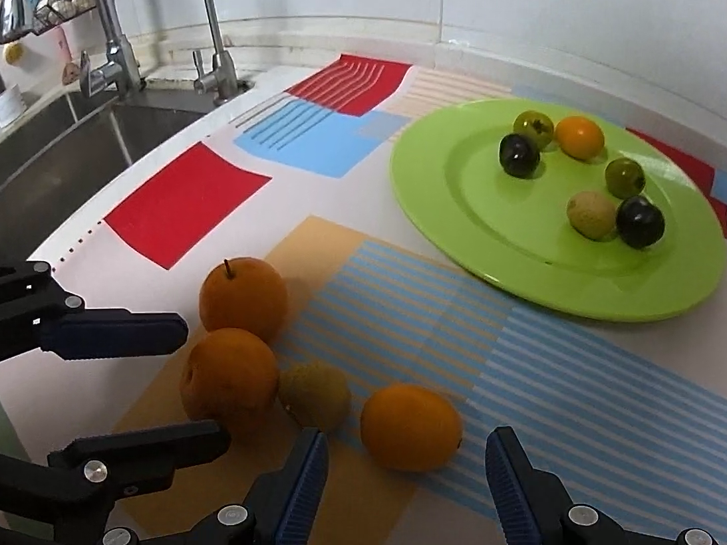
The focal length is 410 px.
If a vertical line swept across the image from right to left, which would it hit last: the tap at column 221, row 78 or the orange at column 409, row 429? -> the tap
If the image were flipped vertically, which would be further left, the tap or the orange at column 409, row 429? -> the tap
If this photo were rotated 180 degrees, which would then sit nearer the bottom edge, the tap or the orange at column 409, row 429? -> the tap
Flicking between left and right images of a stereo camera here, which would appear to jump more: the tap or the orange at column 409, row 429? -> the orange
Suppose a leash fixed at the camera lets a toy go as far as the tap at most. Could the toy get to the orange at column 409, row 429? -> yes
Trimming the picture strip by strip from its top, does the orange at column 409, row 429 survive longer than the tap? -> yes
